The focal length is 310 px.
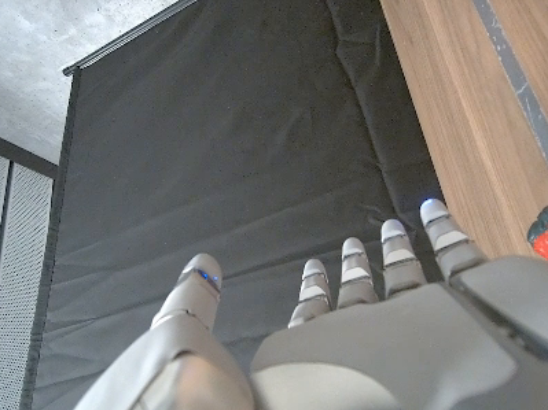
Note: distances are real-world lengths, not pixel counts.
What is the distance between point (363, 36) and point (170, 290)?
1.985ft

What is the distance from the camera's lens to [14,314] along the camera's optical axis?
122.9cm

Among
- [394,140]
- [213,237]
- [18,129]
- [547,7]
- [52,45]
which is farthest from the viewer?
[18,129]

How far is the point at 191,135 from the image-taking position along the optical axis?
71.4 centimetres

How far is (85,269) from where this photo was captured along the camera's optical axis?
670mm

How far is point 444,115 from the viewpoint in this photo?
41.4 centimetres

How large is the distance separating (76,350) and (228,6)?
82.9cm

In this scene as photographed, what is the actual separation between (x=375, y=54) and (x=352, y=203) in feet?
0.970

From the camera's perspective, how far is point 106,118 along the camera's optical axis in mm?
852

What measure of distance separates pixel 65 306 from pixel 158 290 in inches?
9.36

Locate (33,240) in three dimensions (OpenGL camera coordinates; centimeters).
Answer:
(-107.2, -15.2, -138.2)

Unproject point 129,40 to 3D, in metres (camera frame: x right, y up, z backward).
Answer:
(-0.427, 0.446, -0.957)

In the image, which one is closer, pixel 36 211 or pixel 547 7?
pixel 547 7

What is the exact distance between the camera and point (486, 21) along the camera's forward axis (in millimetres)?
271

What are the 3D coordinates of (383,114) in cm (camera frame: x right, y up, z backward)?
(20.1, 14.9, -56.5)

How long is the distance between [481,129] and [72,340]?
0.760 meters

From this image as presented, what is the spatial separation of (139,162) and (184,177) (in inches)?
5.82

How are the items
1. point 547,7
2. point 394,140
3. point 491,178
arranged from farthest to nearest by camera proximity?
point 394,140 → point 491,178 → point 547,7

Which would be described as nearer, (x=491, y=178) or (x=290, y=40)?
(x=491, y=178)

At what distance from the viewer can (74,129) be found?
0.885 m

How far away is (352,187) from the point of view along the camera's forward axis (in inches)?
20.92

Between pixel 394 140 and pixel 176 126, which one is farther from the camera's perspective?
pixel 176 126

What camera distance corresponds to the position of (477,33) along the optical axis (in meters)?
0.289
